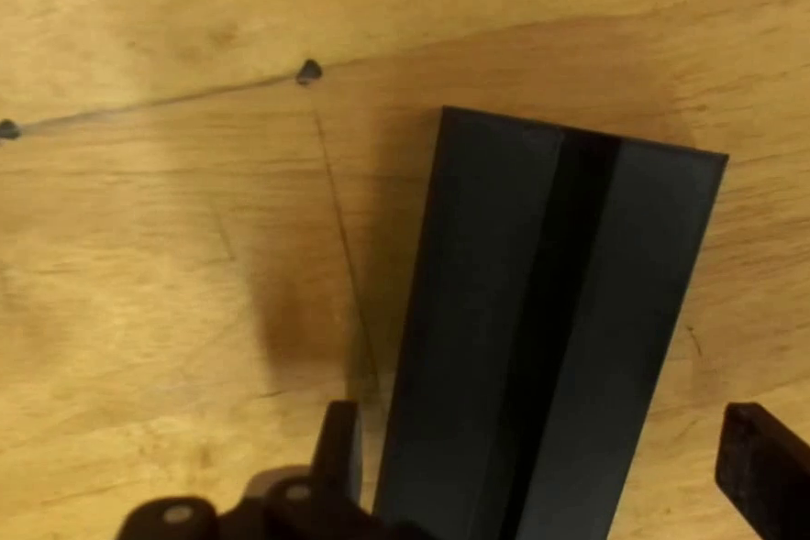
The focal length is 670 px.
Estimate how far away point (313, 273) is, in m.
0.17
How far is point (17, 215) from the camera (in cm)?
15.8
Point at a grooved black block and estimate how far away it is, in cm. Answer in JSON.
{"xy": [571, 209], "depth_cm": 14.7}
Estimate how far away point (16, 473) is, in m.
0.18
